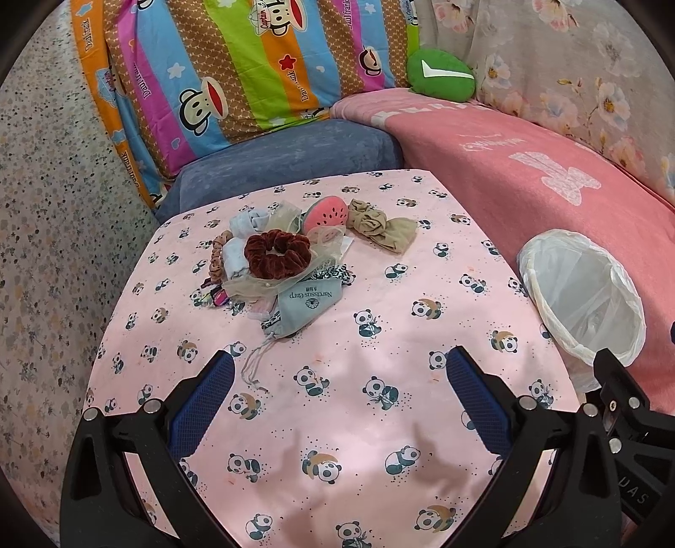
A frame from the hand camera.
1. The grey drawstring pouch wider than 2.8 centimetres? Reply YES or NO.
YES
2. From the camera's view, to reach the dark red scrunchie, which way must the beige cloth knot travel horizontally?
Left
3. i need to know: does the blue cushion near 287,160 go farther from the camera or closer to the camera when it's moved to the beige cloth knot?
Closer
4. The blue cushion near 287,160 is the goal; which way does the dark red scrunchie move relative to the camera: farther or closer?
Farther
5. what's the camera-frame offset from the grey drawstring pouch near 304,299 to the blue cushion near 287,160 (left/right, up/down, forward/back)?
Left: 10.9 centimetres, up: 35.8 centimetres and forward: 40.3 centimetres
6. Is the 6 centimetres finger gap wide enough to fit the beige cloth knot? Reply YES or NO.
YES
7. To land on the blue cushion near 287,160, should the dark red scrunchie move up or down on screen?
Up
